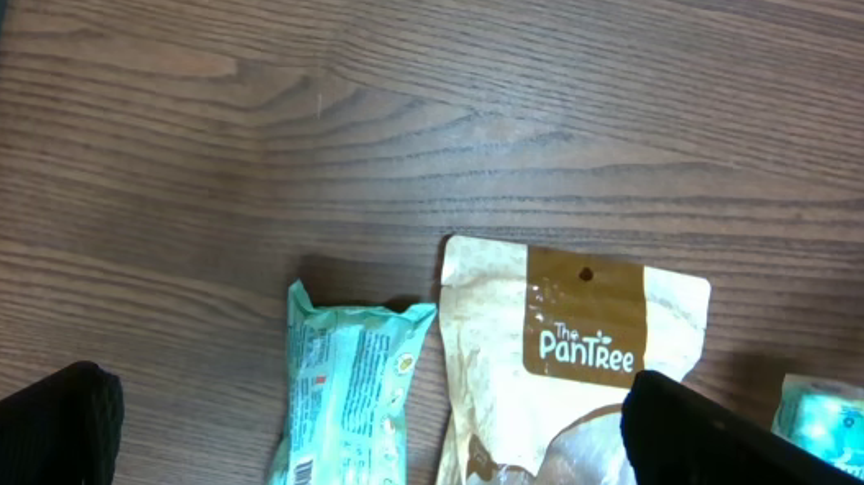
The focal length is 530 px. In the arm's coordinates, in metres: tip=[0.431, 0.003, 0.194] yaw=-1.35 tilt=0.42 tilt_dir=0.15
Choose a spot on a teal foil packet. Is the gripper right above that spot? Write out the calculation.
Teal foil packet: at (833, 418)
Going straight down, the gripper lands at: (353, 253)
Offset right in the image ≈ 0.225 m
Offset up in the image ≈ -0.069 m
Image right, in the arm's axes = (cos(yaw), sin(yaw)) = (cos(-1.35), sin(-1.35)) = (0.219, -0.976)
Image up, in the arm's axes = (-sin(yaw), cos(yaw)) = (0.976, 0.219)
Move = offset right · image right + offset up · image up = 0.225 · (0.219, -0.976) + (-0.069) · (0.976, 0.219) = (-0.018, -0.235) m
Target = tip + move = (0.431, 0.003) + (-0.018, -0.235) = (0.413, -0.232) m
Length of the move = √((-0.018)² + (-0.235)²) = 0.236 m
Lined up (within 0.02 m)? 0.236 ≥ 0.02, so no
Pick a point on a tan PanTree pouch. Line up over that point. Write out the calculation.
Tan PanTree pouch: at (559, 320)
Going straight down, the gripper lands at: (353, 253)
Offset right in the image ≈ 0.106 m
Offset up in the image ≈ -0.031 m
Image right, in the arm's axes = (cos(yaw), sin(yaw)) = (cos(-1.35), sin(-1.35)) = (0.219, -0.976)
Image up, in the arm's axes = (-sin(yaw), cos(yaw)) = (0.976, 0.219)
Move = offset right · image right + offset up · image up = 0.106 · (0.219, -0.976) + (-0.031) · (0.976, 0.219) = (-0.007, -0.110) m
Target = tip + move = (0.431, 0.003) + (-0.007, -0.110) = (0.424, -0.107) m
Length of the move = √((-0.007)² + (-0.110)²) = 0.110 m
Lined up before moving (within 0.02 m)? 0.110 ≥ 0.02, so no
